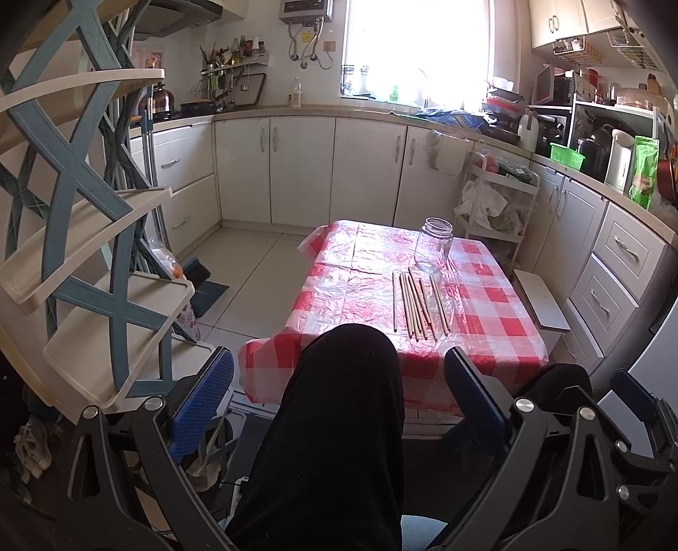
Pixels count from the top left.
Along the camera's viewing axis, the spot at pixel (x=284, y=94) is 1534 millimeters out.
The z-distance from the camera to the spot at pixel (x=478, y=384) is 79 millimeters.
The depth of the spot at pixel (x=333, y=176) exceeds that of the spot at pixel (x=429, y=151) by 174 millimeters.
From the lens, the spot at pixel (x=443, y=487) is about 482 millimeters away.
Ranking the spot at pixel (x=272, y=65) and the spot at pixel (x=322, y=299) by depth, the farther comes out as the spot at pixel (x=272, y=65).
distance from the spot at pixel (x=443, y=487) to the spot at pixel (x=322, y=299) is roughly 611 millimeters
